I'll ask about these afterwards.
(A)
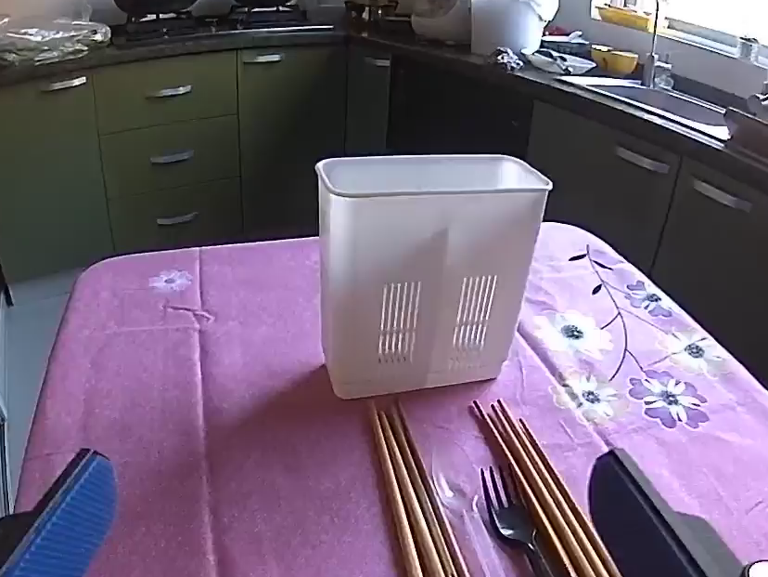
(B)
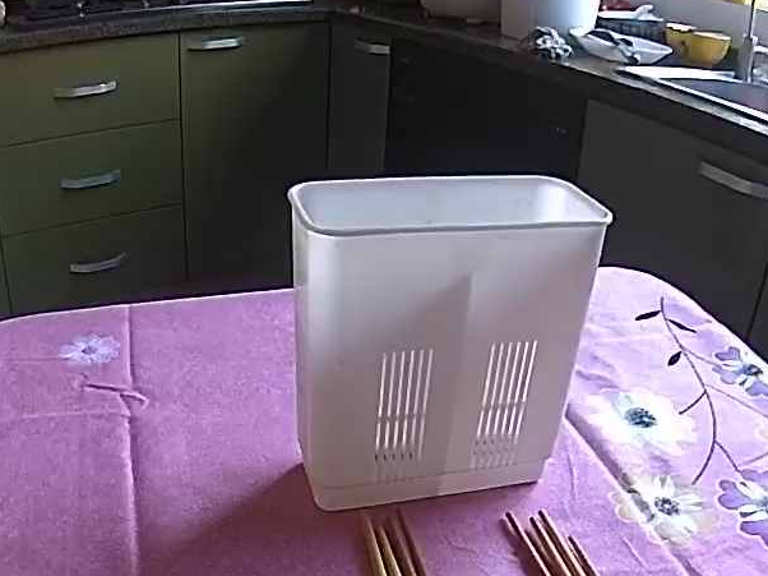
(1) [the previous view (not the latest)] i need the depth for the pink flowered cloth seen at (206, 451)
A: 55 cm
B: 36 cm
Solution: B
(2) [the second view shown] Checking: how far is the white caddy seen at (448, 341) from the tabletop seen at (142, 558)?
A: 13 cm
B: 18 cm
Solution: B
